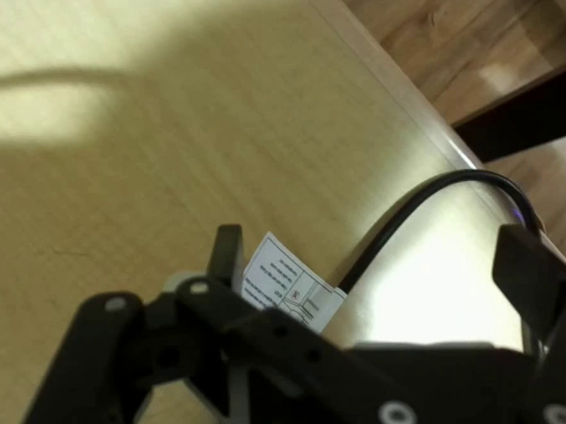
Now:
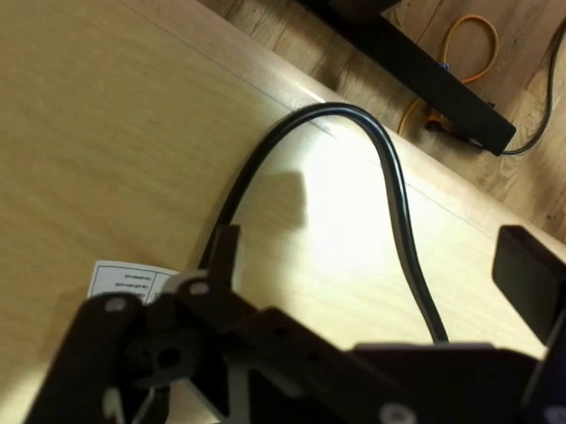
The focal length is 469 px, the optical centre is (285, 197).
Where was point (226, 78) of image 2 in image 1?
[409, 126]
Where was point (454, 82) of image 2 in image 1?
hidden
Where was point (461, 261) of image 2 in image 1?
out of view
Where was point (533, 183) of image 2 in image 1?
hidden
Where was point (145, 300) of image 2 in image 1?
[286, 294]
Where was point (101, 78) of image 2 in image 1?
[312, 94]
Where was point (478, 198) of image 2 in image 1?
out of view
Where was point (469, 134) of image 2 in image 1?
hidden
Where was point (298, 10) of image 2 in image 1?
hidden
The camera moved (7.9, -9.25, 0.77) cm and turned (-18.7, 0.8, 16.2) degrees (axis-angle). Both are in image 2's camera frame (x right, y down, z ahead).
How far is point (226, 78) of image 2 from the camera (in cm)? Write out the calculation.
Match in image 1: (409, 126)
Lens distortion: small
With the camera's turn undone = (409, 126) rotated by (18.7, -0.8, -16.2) degrees = (366, -79)
Disparity in y = -79 − 78 = -157 px
Pixels from centre = -79 − 197 = -276 px
Depth = (focal length × move down − pixels from centre × move ahead) ÷ disparity = (469 × (-9.25) − (-276) × 0.77) ÷ (-157) = (-4338.25 − (-212.52)) ÷ (-157) = -4125.73 ÷ (-157) = 26.3 cm
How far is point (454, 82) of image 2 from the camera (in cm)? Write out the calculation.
Match in image 1: hidden, so can't triangulate
Depth ≈ 103.9 cm
